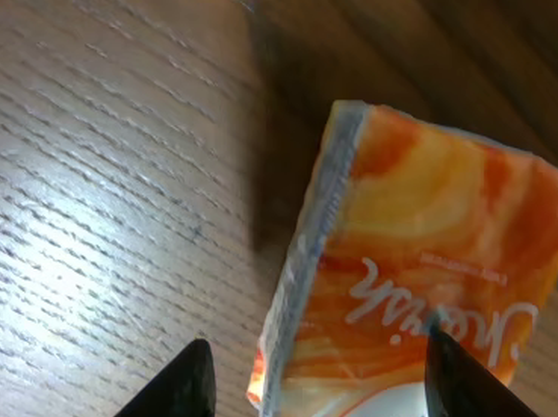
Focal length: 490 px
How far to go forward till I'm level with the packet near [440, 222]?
0.4 inches
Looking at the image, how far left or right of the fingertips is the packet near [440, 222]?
right 1.0 inches
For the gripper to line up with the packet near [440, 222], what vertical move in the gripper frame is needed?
up 1.1 inches
